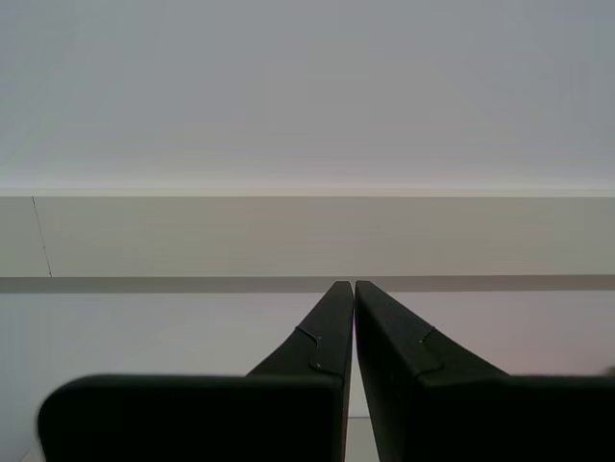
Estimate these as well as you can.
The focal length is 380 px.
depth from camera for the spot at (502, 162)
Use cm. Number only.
45.2

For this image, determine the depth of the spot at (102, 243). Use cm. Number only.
42.1

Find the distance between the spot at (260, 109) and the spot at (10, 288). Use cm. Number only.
37.6

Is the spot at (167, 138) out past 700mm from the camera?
no

